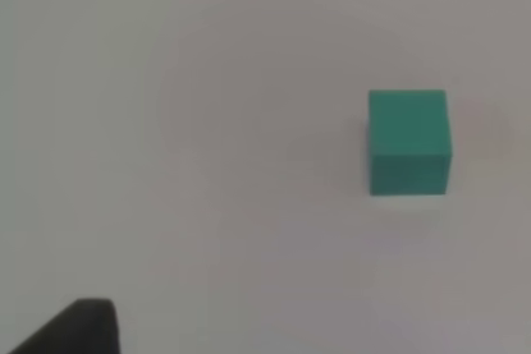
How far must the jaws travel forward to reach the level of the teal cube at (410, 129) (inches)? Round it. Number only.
9

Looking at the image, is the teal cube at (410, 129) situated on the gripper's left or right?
right

